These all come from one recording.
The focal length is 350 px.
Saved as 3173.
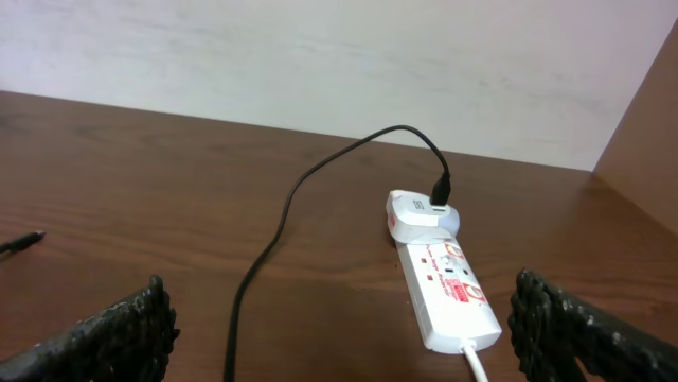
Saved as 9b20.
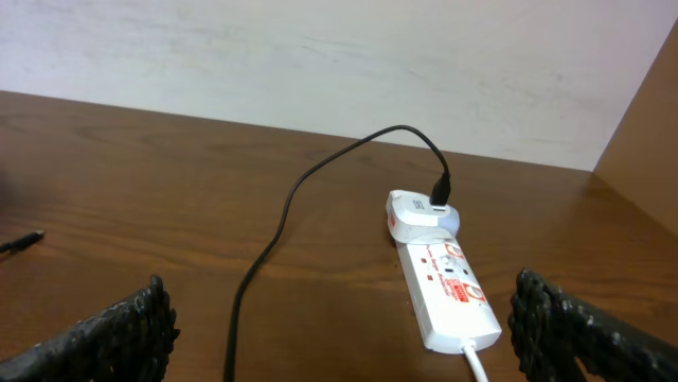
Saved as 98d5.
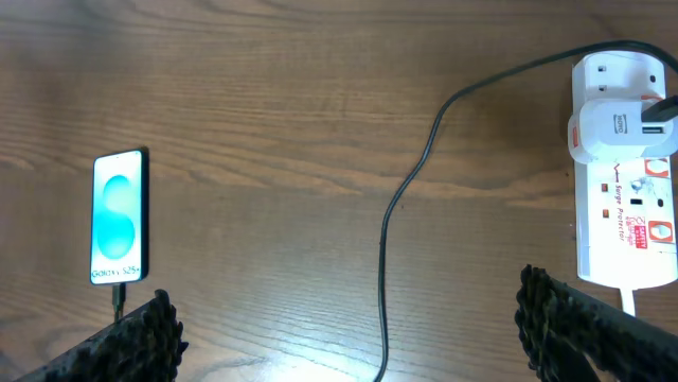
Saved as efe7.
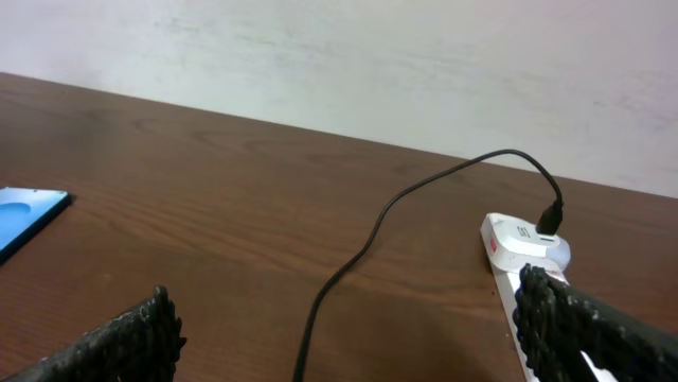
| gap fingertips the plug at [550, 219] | 12.2 in |
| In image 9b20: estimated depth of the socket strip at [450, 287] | 12.0 in |
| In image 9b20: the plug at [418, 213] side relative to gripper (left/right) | right |
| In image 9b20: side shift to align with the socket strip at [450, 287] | right 4.0 in |
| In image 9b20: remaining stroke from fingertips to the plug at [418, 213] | 9.1 in |
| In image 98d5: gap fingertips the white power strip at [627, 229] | 11.8 in |
